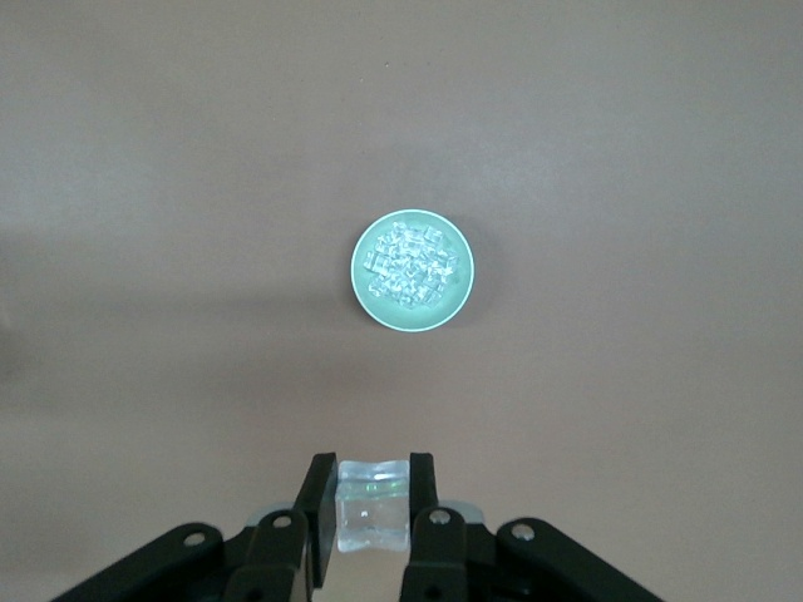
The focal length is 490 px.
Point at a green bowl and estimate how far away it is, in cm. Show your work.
Pixel: (363, 294)
Edge pixels: (350, 270), (474, 270)
Apparent span = 474 - 350 = 124 px
Actual span ~ 13.8 cm
Depth = focal length * actual span / apparent span = 490 * 13.8 / 124 = 54.5 cm
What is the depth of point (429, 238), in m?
0.553
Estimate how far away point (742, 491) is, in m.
0.620
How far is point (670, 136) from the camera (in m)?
0.550
